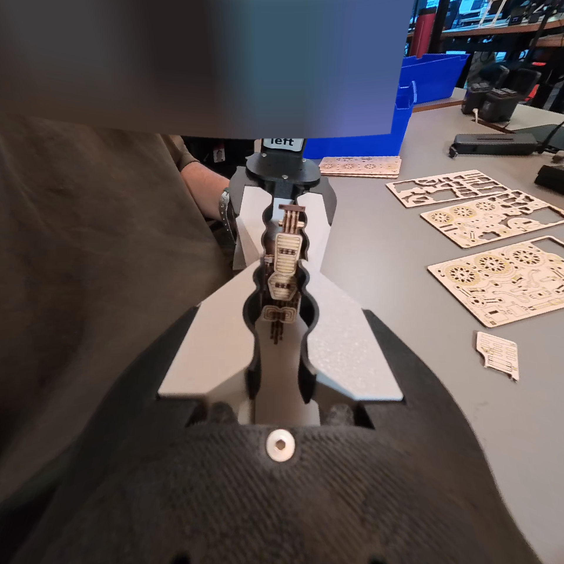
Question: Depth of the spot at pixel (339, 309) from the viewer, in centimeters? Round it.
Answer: 9cm

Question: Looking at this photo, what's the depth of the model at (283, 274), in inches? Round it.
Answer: 6in

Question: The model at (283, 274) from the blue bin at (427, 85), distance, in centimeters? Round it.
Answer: 97cm

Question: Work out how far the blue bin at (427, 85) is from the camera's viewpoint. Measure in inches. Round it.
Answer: 29in

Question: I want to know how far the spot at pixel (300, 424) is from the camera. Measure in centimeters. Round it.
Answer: 19cm

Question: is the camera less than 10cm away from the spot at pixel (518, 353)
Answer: Nope

